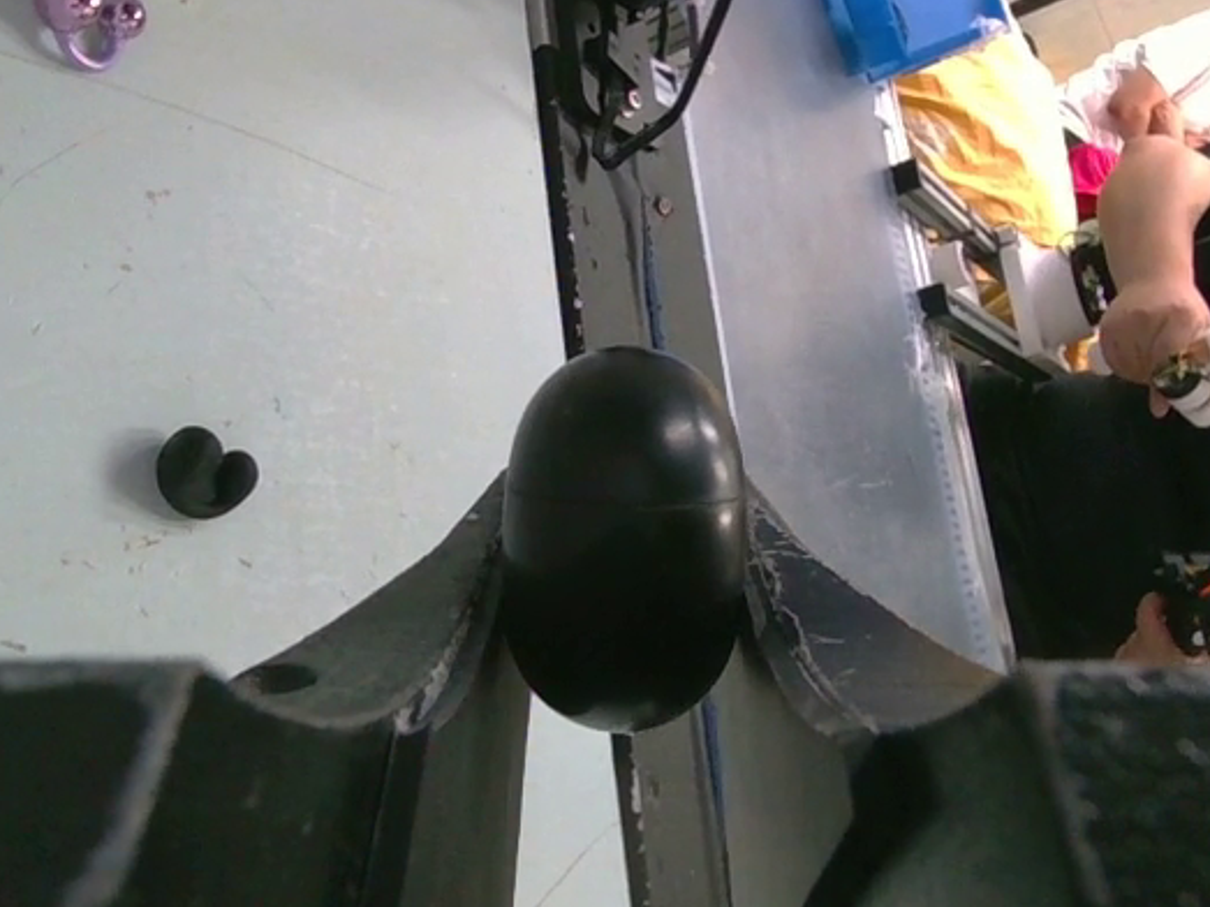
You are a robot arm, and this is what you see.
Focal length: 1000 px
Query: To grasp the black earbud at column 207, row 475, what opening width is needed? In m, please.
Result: 0.025 meters
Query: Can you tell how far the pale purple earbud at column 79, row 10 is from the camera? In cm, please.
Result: 26.4 centimeters
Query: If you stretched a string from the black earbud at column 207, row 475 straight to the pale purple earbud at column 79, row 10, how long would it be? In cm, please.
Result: 12.9 centimeters
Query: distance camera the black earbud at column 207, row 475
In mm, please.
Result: 263 millimeters
